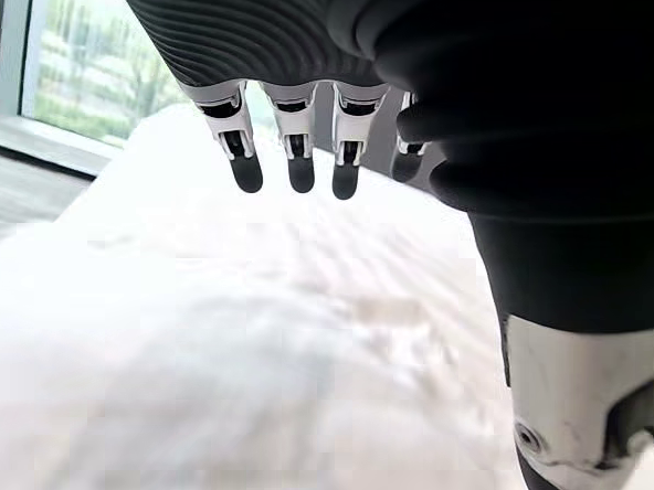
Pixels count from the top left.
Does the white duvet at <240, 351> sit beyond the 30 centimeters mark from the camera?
no
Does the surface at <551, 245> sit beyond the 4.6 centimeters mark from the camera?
yes
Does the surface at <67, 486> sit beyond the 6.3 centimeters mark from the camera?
yes
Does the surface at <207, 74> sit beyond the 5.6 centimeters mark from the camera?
yes
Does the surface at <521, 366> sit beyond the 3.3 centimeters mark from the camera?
yes
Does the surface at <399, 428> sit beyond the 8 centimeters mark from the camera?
yes
